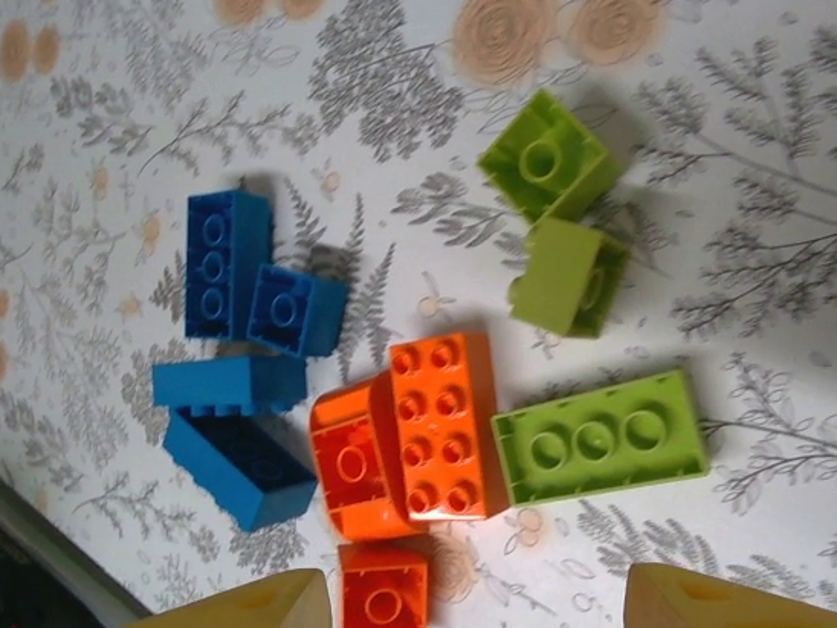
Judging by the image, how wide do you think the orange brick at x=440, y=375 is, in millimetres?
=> I'd say 33 millimetres.
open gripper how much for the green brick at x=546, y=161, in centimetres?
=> Probably around 3.6 centimetres.
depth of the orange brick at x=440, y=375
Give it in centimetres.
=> Roughly 20.5 centimetres from the viewpoint.
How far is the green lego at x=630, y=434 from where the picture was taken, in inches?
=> 7.2 inches, roughly.
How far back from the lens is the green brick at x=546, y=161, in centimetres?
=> Roughly 18.9 centimetres.
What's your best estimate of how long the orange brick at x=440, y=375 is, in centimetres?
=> I'd say 6.1 centimetres.
